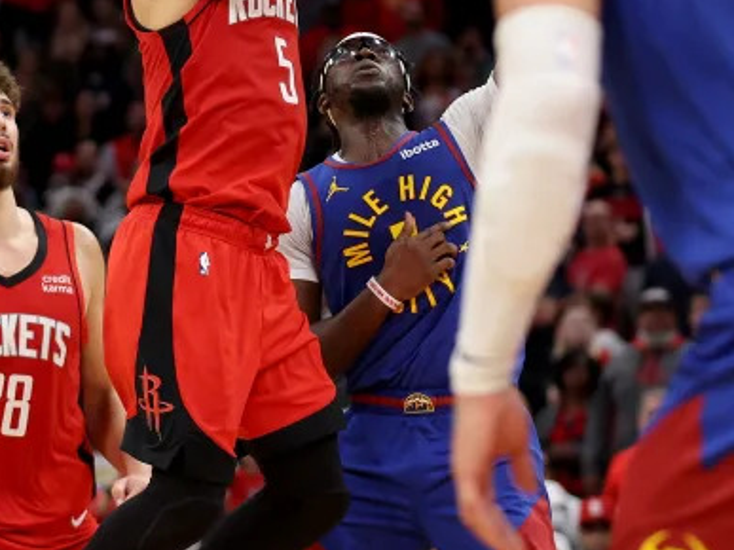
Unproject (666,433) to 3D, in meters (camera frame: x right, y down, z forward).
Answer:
(0.41, 0.21, 3.01)

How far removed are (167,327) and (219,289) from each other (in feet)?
0.51

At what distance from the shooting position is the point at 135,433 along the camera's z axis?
17.9 feet

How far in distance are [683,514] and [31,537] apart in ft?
11.3

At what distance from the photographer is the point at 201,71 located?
5.48m

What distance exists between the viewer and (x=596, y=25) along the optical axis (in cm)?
305

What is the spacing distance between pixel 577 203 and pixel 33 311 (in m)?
3.29

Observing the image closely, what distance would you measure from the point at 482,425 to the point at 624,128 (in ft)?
1.67

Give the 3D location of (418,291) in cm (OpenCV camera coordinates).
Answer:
(14, 5, 623)

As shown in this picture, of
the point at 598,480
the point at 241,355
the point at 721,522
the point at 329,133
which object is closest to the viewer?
the point at 721,522

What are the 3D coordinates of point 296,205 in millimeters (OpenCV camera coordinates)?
(-208, -205, 6548)

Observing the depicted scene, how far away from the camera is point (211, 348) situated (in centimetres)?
535

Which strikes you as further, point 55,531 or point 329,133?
point 329,133

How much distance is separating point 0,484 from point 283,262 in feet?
3.58

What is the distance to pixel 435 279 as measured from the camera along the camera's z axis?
20.6 feet

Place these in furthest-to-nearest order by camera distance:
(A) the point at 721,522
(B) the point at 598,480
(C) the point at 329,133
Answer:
1. (C) the point at 329,133
2. (B) the point at 598,480
3. (A) the point at 721,522

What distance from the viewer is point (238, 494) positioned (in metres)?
11.1

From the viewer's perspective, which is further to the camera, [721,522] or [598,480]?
[598,480]

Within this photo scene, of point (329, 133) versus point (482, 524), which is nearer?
point (482, 524)

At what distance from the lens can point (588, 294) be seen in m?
12.2

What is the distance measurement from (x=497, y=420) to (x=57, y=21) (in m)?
14.3

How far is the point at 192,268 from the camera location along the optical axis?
540cm

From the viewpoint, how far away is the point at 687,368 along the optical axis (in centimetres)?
305
